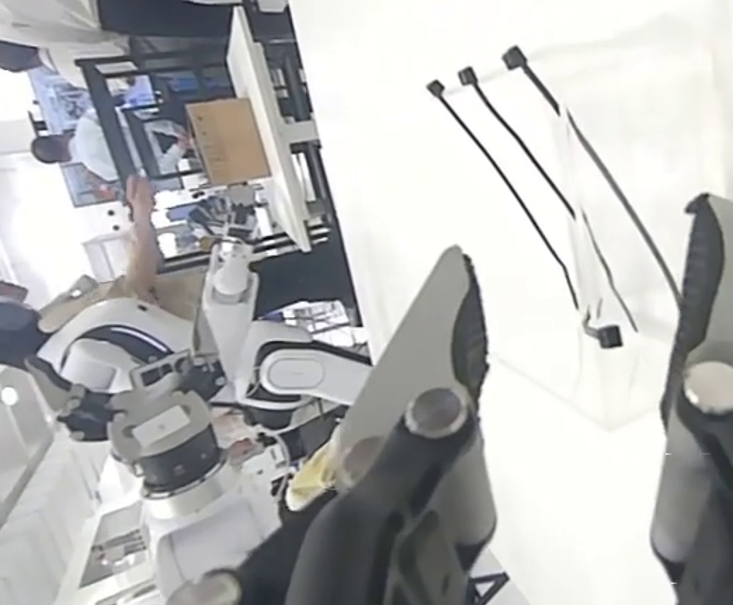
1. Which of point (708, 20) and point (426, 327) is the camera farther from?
Point (708, 20) is further.
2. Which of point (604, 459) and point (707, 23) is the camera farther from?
Point (604, 459) is further.
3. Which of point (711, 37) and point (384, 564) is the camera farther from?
Point (711, 37) is further.
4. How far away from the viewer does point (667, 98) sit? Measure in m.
About 0.154m from the camera.
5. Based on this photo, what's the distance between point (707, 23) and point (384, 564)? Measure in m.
Just about 0.137m.
